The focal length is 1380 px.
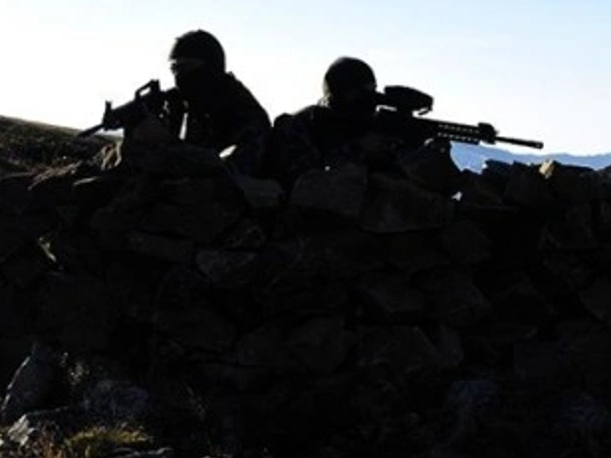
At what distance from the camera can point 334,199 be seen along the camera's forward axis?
745cm

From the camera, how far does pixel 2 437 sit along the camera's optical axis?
693cm

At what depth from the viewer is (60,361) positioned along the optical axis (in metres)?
7.72

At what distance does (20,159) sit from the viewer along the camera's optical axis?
23409 millimetres

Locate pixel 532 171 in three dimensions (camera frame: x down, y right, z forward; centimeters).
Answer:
(-33, 132, 796)

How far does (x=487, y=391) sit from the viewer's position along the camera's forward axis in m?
6.99

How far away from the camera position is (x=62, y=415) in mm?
7124

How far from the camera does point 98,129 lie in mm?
9258

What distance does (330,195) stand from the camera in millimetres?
7477

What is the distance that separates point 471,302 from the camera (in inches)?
295

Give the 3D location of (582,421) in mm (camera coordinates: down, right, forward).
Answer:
(948, 1365, 6791)
